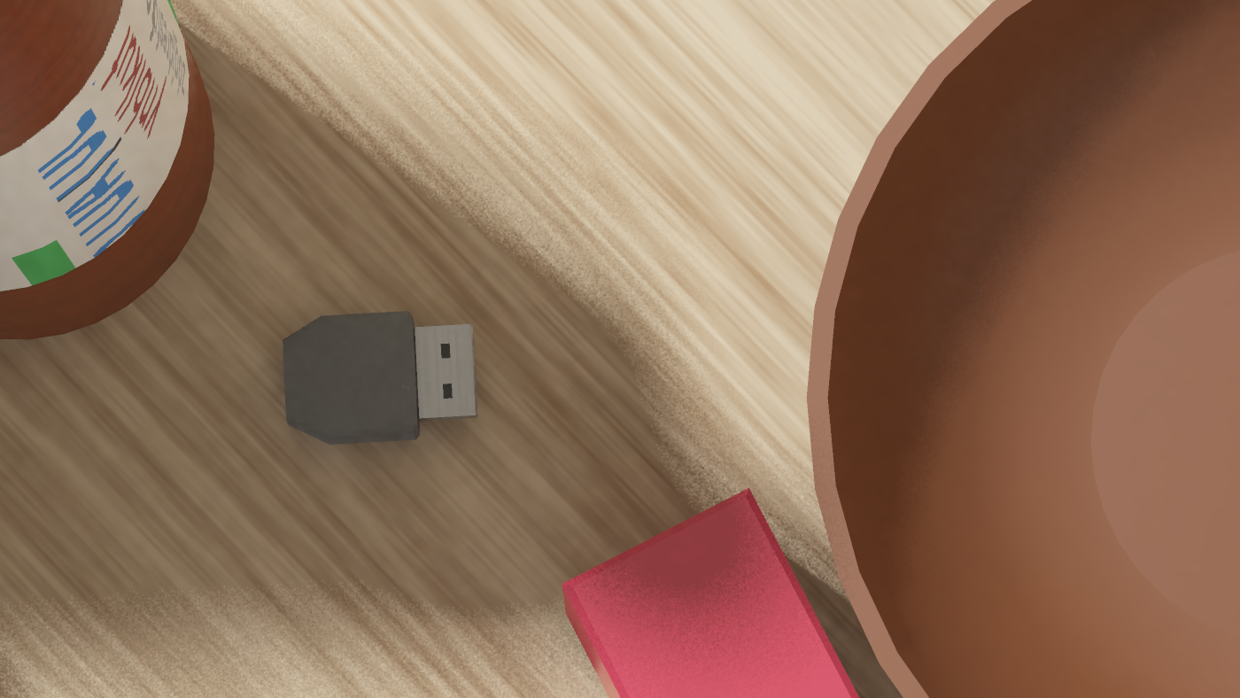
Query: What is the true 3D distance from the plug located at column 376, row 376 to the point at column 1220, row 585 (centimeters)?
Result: 13.1 centimeters
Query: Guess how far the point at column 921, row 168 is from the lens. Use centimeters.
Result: 62.5 centimeters
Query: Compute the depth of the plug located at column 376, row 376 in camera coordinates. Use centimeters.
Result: 64.7 centimeters
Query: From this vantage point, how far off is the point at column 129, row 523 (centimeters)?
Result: 65.2 centimeters
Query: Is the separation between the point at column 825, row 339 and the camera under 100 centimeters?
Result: yes
